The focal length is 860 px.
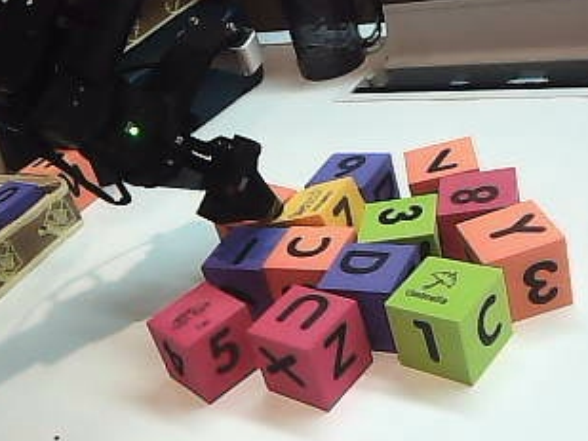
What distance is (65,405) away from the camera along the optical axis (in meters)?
0.596

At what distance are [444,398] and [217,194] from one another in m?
0.199

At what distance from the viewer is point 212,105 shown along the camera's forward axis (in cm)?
97.5

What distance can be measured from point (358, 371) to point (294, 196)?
0.166 meters

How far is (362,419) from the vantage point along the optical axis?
509mm

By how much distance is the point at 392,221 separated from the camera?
0.591 meters

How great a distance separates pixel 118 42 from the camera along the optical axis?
542mm

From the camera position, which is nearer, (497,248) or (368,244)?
(497,248)

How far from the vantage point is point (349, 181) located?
2.138 feet

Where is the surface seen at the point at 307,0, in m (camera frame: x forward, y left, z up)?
(0.951, -0.013, 0.234)

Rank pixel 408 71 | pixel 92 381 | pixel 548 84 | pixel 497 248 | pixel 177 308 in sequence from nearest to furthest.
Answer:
pixel 497 248 → pixel 177 308 → pixel 92 381 → pixel 548 84 → pixel 408 71

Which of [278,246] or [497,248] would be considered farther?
[278,246]

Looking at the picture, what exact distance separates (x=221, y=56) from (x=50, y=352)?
0.264 m

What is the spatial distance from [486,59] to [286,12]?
22.4cm

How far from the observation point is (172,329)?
554mm

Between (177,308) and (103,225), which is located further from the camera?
(103,225)

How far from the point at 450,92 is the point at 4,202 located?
0.436 meters

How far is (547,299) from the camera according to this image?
0.543 meters

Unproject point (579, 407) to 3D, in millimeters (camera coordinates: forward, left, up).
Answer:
(474, -153, -101)

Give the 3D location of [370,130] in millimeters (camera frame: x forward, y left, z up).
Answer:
(834, -71, 85)

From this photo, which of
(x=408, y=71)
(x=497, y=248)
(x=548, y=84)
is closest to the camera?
(x=497, y=248)

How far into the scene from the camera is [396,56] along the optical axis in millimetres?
963

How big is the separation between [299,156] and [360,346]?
1.063 feet
